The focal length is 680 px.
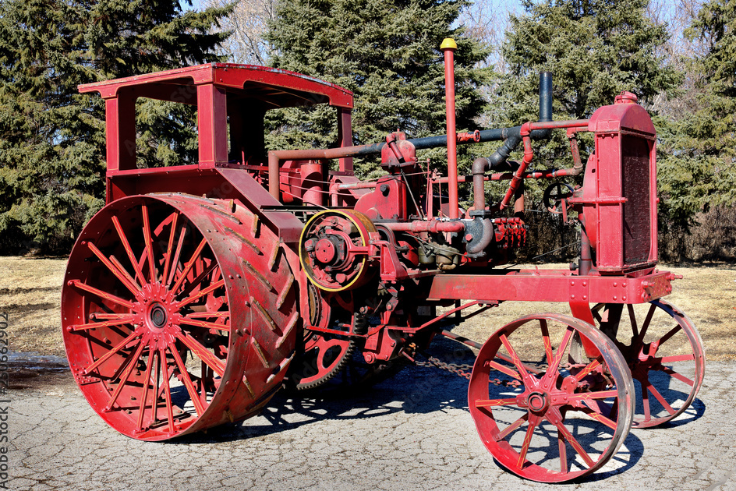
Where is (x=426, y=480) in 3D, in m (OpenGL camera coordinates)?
(0.35, -1.42, -4.13)

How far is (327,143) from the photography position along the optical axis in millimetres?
16496

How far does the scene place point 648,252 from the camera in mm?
4672

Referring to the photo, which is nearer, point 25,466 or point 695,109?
point 25,466

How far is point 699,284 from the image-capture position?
41.9ft

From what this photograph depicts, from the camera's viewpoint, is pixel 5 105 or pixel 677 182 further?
pixel 5 105

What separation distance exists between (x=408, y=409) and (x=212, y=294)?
73.8 inches

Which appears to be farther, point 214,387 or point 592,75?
point 592,75

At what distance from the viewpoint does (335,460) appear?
177 inches

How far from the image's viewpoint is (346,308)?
194 inches

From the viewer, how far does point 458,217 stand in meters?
4.79

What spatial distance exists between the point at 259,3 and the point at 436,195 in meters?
33.4

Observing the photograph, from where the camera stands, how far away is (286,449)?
4.75 m

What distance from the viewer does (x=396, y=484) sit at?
4082mm

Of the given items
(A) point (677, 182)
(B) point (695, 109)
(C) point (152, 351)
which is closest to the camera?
(C) point (152, 351)

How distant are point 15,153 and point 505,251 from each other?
56.1ft

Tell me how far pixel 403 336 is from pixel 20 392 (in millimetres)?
3804

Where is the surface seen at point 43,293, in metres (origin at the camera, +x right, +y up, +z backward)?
(-6.05, -0.89, -12.75)

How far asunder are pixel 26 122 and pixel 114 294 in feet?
49.9

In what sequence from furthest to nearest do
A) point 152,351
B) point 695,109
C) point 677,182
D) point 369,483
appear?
point 695,109 → point 677,182 → point 152,351 → point 369,483

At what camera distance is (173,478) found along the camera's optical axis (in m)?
4.24

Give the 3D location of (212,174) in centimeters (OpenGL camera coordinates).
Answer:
(-117, 53, -512)

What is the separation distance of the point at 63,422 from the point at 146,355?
101 cm
